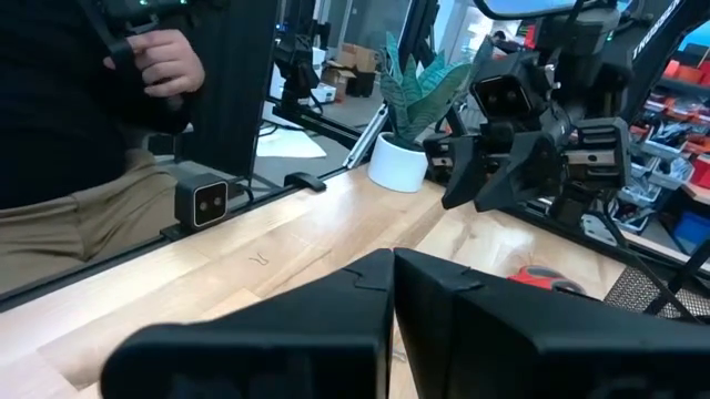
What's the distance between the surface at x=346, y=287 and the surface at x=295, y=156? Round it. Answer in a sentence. The actual distance between the surface at x=346, y=287 and the surface at x=295, y=156 is close to 268 cm.
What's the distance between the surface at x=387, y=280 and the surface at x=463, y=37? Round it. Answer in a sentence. The actual distance between the surface at x=387, y=280 and the surface at x=463, y=37 is close to 450 cm.
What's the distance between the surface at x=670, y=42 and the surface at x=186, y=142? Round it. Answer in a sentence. The actual distance between the surface at x=670, y=42 and the surface at x=186, y=142 is close to 222 cm.
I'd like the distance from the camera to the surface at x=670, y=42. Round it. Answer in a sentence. From the lens, the surface at x=670, y=42 is about 47 cm away.
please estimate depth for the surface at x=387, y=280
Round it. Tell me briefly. The surface at x=387, y=280 is at a depth of 7 cm.
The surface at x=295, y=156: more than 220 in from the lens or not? no
